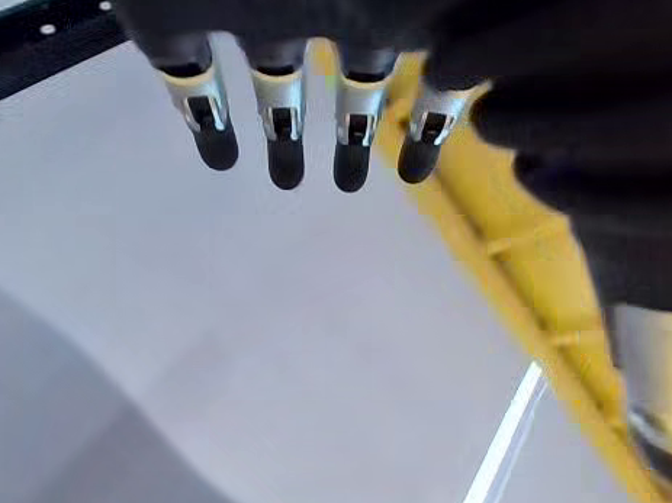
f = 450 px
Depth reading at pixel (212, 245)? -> Looks like 68.9 cm.
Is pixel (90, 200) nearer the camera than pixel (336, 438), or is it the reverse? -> Pixel (90, 200) is nearer.
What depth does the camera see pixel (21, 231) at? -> About 55.3 cm.
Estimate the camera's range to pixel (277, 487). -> About 63.4 cm from the camera.
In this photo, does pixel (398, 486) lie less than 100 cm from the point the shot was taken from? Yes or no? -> Yes
